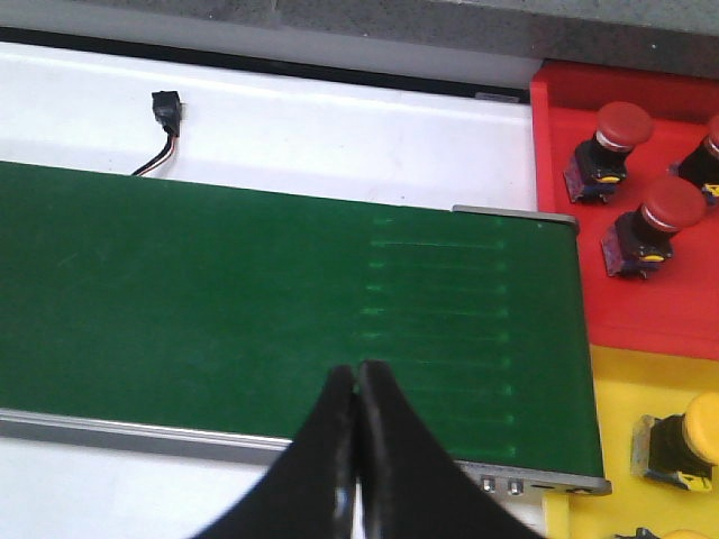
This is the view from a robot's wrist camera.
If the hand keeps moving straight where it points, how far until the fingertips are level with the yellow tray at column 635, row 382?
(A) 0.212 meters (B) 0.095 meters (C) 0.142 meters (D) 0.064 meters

A

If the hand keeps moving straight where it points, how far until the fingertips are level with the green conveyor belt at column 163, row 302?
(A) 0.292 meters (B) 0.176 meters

B

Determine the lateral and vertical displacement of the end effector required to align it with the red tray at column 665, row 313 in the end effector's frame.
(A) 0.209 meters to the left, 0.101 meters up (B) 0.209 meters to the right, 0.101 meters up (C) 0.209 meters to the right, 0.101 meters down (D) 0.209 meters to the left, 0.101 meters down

C

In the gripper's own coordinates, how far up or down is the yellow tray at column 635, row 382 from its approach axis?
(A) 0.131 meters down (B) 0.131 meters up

A

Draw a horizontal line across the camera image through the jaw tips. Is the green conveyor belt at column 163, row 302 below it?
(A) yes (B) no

B

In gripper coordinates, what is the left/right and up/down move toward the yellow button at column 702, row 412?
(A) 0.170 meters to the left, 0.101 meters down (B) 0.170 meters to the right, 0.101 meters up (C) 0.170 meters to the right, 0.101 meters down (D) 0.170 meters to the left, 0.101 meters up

C

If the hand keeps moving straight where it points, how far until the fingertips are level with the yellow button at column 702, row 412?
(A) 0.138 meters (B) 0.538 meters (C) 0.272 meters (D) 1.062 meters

A

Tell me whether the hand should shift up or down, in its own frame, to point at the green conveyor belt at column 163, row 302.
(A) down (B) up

A

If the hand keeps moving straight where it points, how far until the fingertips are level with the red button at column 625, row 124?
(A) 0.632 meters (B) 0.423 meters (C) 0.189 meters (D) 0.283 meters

D

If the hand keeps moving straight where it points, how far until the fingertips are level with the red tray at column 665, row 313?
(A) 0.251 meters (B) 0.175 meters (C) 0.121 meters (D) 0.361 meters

A

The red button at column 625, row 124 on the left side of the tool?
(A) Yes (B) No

B

